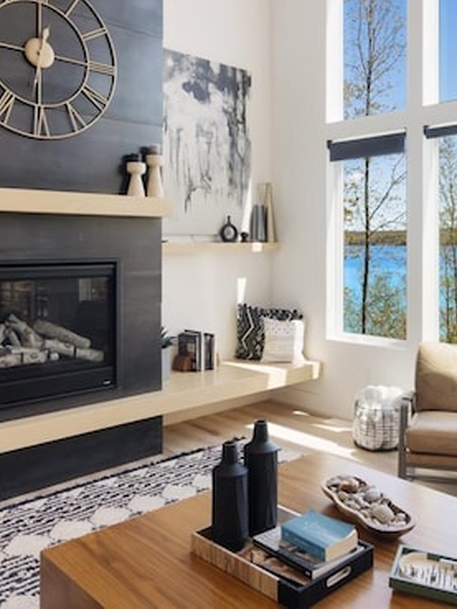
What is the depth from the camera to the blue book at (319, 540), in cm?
175.9
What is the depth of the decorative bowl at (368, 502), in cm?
204.9
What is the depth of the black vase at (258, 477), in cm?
188.4
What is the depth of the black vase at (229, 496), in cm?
182.0
